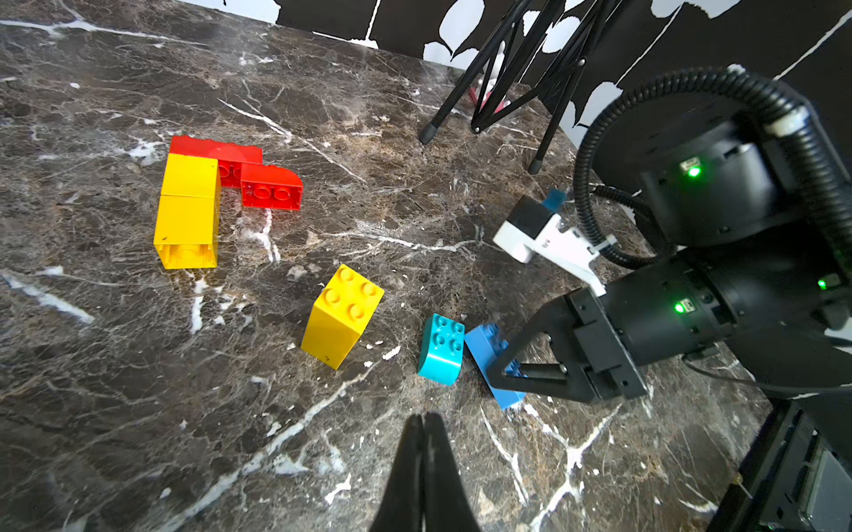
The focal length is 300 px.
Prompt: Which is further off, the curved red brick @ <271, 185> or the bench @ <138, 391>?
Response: The curved red brick.

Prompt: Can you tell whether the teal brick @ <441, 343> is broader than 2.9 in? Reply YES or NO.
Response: NO.

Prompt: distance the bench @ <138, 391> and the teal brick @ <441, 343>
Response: 7.9 in.

